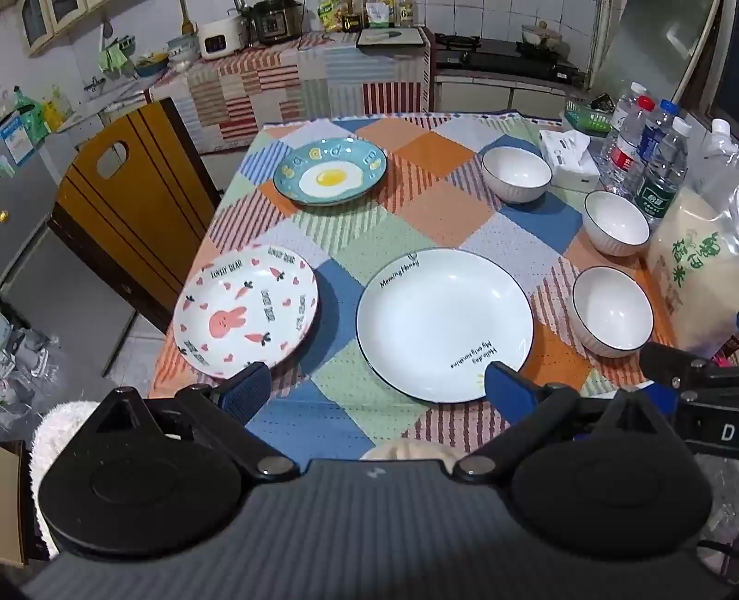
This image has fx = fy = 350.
(1) Depth estimate for the spot at (196, 280), please. Roughly is fine.
Solution: 439 mm.
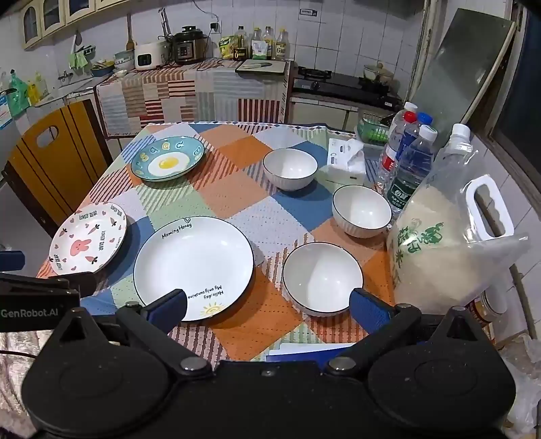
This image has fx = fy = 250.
(2) Depth estimate for the spot at (200, 57), please. Roughly is fine.
Solution: 1389 mm.
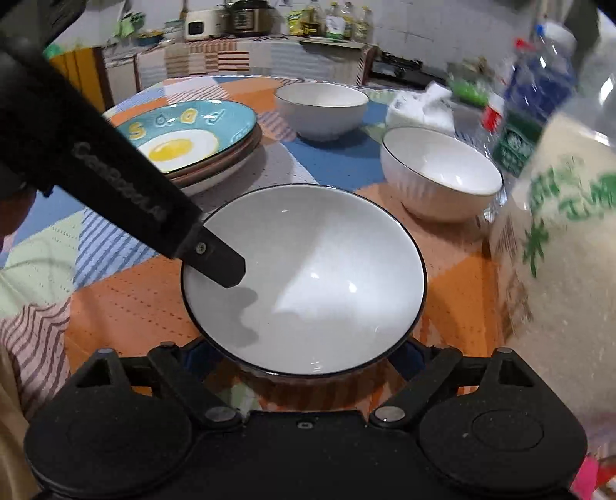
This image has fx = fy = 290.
(3) Depth estimate for the spot at (494, 124), please. Roughly is fine.
Solution: 285 mm.
